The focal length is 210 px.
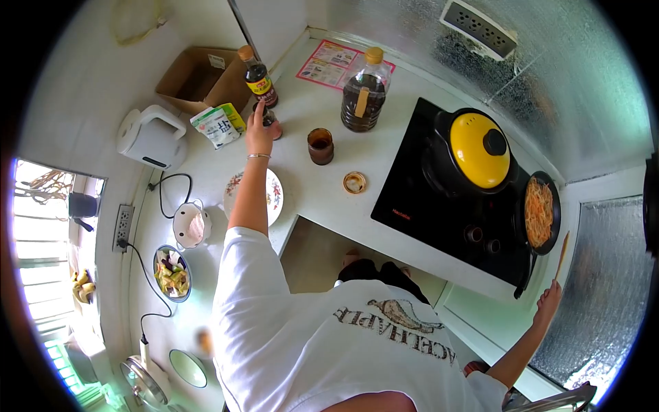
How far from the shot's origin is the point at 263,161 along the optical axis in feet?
1.398

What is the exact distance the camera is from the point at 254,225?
13.81 inches

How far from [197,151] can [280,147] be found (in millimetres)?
295

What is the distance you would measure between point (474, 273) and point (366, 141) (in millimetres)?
524

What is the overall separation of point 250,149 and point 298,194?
0.589ft

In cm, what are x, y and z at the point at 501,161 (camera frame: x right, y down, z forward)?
(37.8, -10.4, 37.8)

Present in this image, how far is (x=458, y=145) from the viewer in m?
0.384

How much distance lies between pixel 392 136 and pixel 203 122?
529 mm

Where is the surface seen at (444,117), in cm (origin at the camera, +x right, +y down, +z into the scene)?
(22.8, -19.4, 39.1)

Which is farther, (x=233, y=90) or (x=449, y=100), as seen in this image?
(x=449, y=100)

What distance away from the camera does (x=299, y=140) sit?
561 mm

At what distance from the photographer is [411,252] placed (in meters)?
0.538

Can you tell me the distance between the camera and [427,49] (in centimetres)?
47.5

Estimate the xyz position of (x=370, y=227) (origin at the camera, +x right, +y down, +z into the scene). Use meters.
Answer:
(0.081, 0.054, 0.543)

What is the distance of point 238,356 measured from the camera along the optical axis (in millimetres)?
150

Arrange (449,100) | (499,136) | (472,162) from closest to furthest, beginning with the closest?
(499,136), (472,162), (449,100)

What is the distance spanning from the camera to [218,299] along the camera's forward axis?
0.719 feet

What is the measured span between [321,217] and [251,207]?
21.8 cm

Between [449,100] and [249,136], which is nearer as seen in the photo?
[249,136]

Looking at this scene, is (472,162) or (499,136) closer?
(499,136)

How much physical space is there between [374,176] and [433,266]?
0.303 m

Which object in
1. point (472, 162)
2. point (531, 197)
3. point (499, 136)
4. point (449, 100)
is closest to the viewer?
point (499, 136)

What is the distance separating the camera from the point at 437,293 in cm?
124.5
